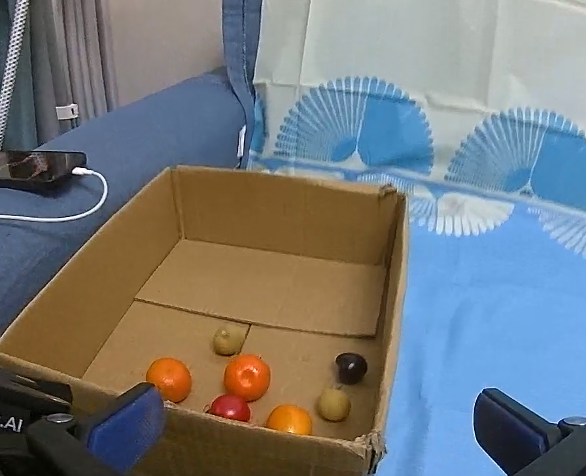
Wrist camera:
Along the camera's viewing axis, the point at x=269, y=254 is 600 mm out.
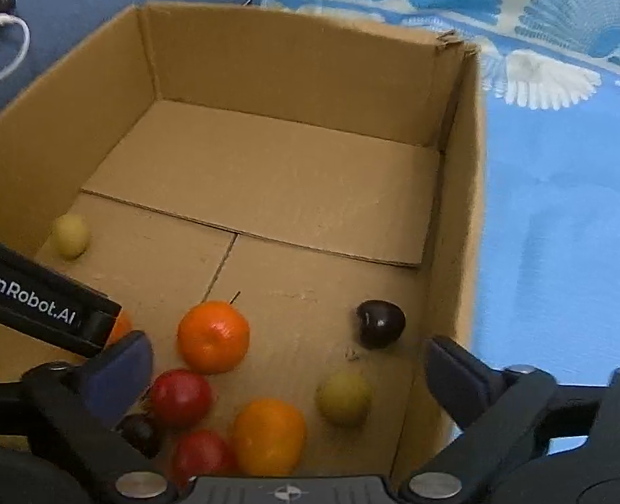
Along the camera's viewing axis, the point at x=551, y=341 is 315 mm out.
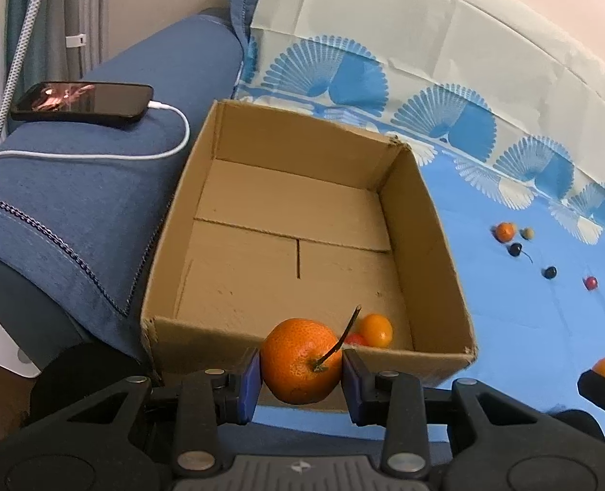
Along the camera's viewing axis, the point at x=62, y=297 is 223 mm out.
